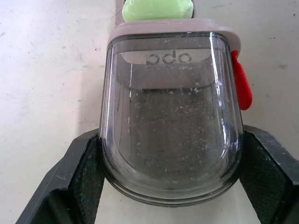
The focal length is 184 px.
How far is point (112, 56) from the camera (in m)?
0.09
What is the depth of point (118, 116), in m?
0.08
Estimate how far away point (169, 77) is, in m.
0.09
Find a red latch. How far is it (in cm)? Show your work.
Position in the image: (242, 87)
Edge pixels: (237, 51), (247, 109)
Span in pixels = √((247 − 237)² + (109 − 51)²) = 59 px
Physical span ≈ 3.3 cm
Distance from the camera = focal length × physical span / span in pixels = 184 × 3.3 / 59 = 10.3 cm
